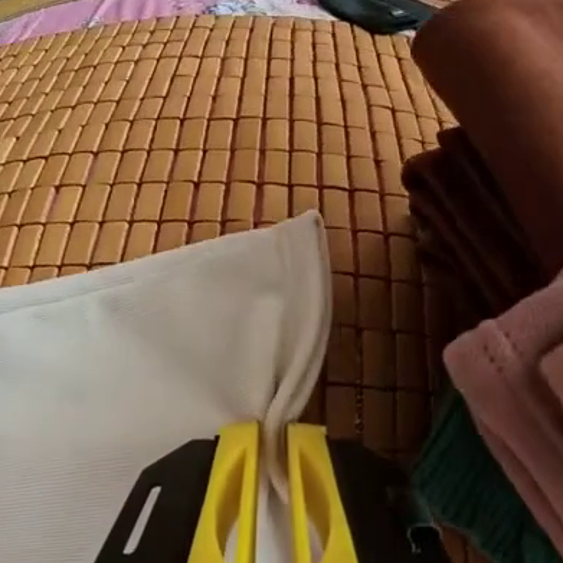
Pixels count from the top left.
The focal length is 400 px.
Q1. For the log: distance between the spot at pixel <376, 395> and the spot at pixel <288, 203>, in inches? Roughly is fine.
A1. 7

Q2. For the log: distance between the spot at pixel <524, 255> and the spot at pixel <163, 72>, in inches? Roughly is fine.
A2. 18

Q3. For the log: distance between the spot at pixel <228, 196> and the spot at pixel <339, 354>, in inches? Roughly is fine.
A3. 7

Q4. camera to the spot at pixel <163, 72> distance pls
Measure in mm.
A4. 466

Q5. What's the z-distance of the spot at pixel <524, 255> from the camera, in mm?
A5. 176

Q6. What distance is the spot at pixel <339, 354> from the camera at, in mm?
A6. 289

